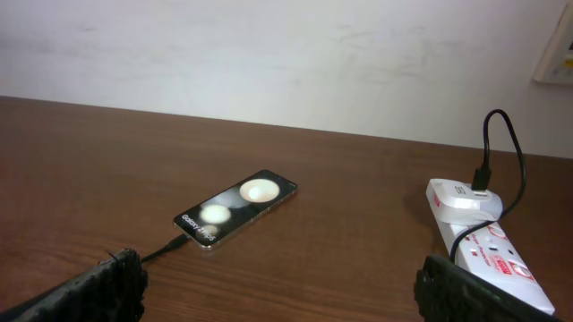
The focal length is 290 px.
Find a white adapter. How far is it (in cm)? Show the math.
Position in the image: (462, 206)
Endpoints: (459, 224), (467, 184)
Span in the image = √((467 - 459)² + (224 - 184)²) = 41 px
Real span ≈ 4.9 cm
Depth = focal length · real span / span in the image = 290 · 4.9 / 41 = 34.7 cm
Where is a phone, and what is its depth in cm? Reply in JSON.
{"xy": [224, 214], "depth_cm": 36.3}
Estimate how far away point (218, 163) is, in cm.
48.6
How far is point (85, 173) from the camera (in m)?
0.44
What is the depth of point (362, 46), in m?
0.54
